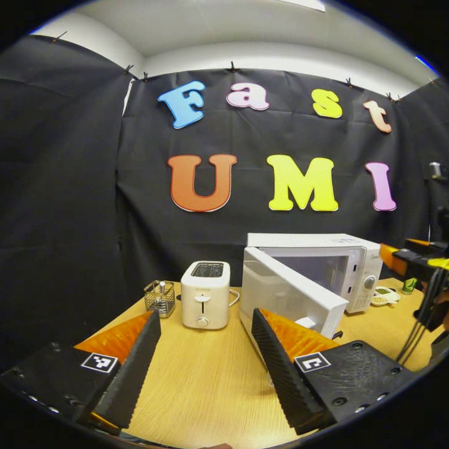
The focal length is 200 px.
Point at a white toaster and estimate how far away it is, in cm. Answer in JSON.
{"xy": [206, 276], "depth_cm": 47.9}
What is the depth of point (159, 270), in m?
0.888
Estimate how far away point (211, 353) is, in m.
0.351
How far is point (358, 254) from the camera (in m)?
0.428
